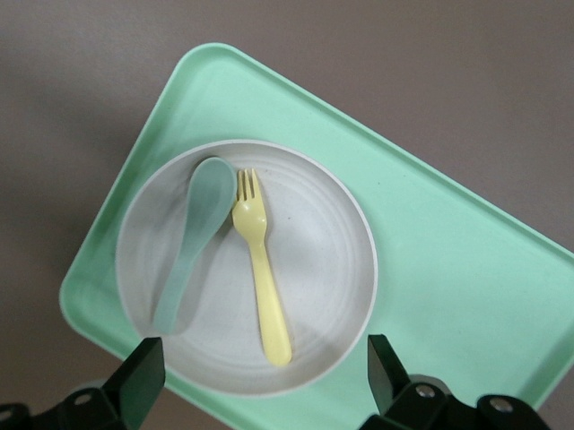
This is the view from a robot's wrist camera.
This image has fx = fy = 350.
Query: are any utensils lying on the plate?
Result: Yes, there are utensils on the plate.
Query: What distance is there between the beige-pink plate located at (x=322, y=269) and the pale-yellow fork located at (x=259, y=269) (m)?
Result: 0.050m
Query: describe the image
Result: A mint-green tray on a brownish surface carries a round off-white plate with a teal spoon and a yellow fork on it, with black gripper fingers at the bottom edge.
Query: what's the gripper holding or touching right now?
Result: The gripper doesn't appear to be holding anything.
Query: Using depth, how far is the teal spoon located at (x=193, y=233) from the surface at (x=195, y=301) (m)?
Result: 0.063m
